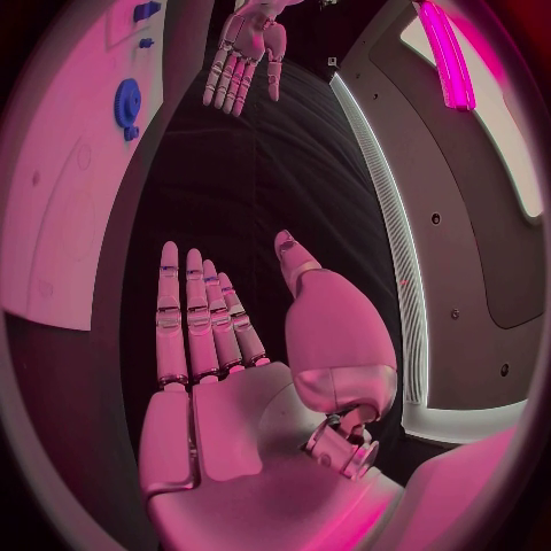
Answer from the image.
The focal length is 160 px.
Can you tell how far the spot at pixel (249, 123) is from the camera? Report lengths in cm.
76.3 centimetres
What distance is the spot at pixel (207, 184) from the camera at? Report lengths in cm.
55.1 centimetres
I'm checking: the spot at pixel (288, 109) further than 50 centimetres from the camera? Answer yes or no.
Yes
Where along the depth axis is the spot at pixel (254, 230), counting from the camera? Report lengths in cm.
59.0 centimetres
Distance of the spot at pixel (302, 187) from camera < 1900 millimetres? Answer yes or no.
Yes
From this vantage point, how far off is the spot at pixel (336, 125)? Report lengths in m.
1.404 metres
